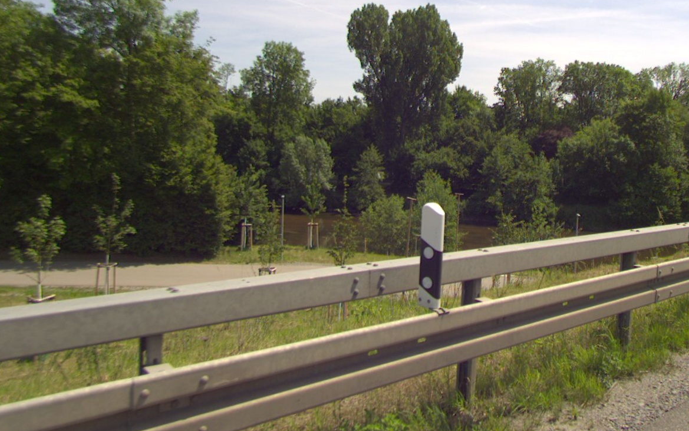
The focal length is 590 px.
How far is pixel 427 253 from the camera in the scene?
45794 millimetres

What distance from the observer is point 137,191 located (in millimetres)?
36991

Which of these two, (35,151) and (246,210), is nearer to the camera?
(35,151)

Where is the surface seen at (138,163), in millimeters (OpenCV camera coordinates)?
(-11901, -3004, 35705)

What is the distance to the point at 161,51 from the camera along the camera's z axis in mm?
34443

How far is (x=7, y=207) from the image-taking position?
1437 inches

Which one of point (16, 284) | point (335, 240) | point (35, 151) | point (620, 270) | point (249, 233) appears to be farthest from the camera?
point (249, 233)

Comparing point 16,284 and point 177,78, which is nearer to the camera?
point 16,284

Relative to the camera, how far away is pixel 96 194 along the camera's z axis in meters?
36.3

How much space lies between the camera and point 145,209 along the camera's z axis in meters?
36.5

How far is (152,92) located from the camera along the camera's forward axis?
116 ft

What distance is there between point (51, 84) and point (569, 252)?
125 feet

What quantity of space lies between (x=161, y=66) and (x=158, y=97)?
10.7 feet

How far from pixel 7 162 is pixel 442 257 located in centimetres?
2905

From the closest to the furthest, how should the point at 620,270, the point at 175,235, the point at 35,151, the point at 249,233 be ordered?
the point at 620,270
the point at 35,151
the point at 175,235
the point at 249,233

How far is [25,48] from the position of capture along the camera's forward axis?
34898 mm

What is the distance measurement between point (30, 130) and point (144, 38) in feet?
37.7

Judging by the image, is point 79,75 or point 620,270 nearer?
point 620,270

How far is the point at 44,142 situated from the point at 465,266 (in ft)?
86.1

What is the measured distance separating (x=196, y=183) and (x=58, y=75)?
10.5 m

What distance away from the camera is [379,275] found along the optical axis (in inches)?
1368

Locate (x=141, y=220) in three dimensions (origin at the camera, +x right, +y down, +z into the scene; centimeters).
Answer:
(-1202, 22, 3694)

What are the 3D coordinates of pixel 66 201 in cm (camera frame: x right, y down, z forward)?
(-1729, -94, 3922)
